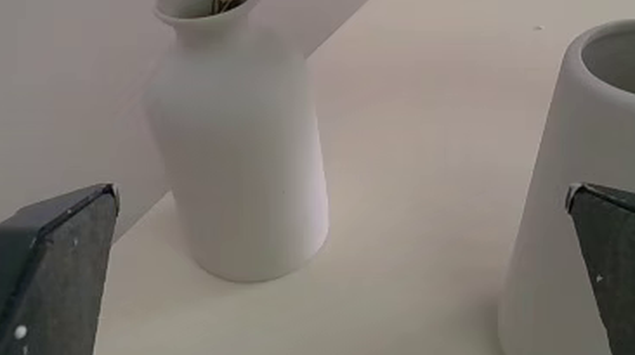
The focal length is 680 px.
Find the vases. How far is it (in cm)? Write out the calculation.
Position in the image: (236, 149)
Opposite edges: (158, 146), (315, 107)
Size in the image = sqrt((315 - 158)^2 + (146 - 107)^2) = 162 px
True size ≈ 7.6 cm
Depth = focal length * true size / size in the image = 680 * 7.6 / 162 = 31.9 cm
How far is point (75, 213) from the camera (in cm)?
8.5
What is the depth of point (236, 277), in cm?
35.3
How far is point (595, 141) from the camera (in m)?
0.208
